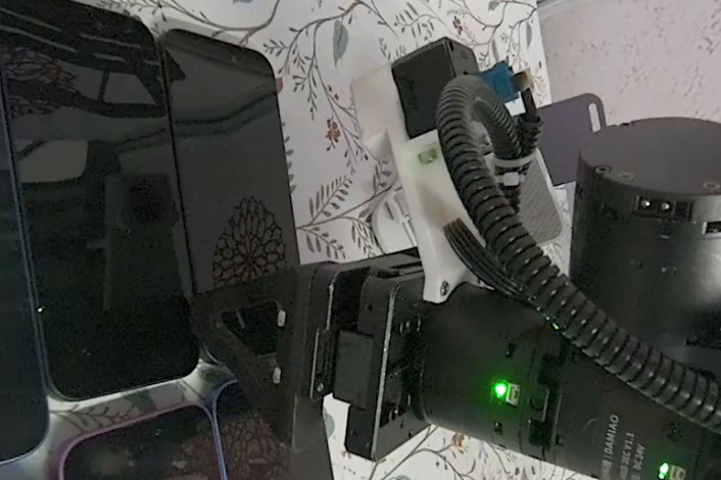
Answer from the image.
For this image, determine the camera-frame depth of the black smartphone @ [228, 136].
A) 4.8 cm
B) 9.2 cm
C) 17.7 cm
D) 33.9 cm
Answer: D) 33.9 cm
